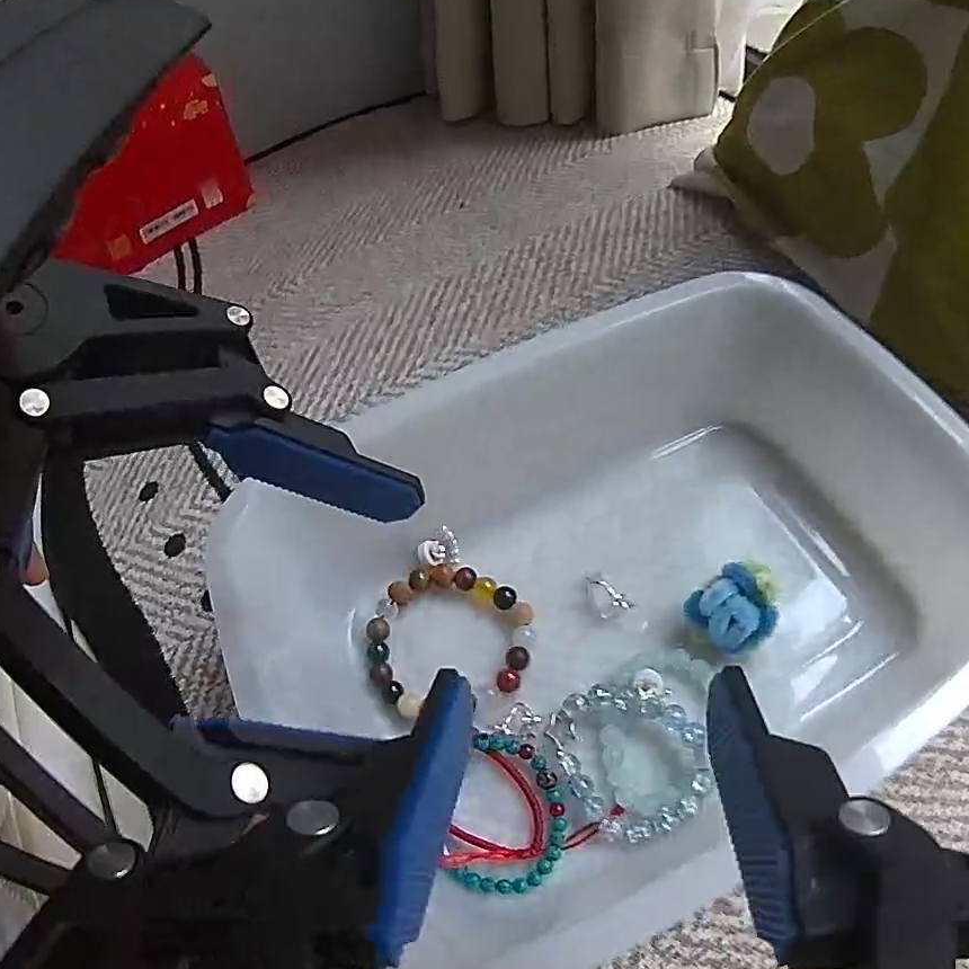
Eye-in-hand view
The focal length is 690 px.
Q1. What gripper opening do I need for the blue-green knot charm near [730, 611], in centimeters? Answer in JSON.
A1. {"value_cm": 3.3}

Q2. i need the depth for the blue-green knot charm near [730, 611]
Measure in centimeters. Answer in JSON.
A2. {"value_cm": 26.2}

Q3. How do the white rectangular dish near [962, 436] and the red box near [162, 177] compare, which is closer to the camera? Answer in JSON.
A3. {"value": "white rectangular dish"}

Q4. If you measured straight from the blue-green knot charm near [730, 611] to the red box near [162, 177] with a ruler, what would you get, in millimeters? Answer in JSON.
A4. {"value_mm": 547}

